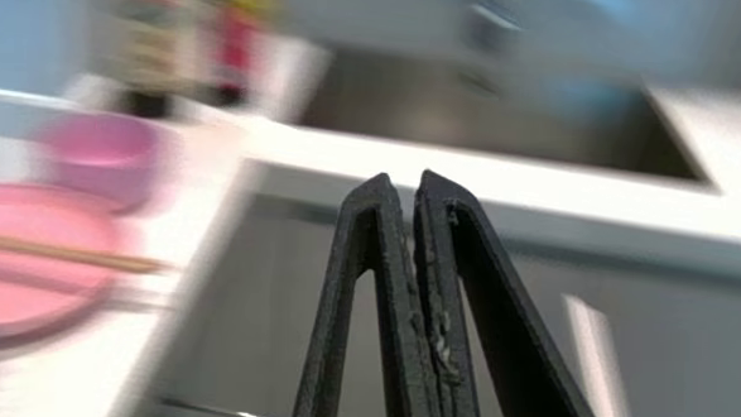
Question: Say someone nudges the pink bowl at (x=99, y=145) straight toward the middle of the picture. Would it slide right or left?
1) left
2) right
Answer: 2) right

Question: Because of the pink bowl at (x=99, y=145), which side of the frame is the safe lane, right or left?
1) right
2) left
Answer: 1) right

